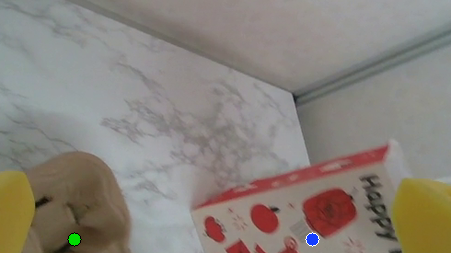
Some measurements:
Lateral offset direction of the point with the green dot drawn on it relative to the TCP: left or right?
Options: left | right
left

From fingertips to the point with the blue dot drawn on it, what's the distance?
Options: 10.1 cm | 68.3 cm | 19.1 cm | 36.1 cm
36.1 cm

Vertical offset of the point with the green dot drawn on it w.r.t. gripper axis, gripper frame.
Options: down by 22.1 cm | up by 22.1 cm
down by 22.1 cm

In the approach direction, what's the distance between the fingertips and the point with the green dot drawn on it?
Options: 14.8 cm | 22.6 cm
14.8 cm

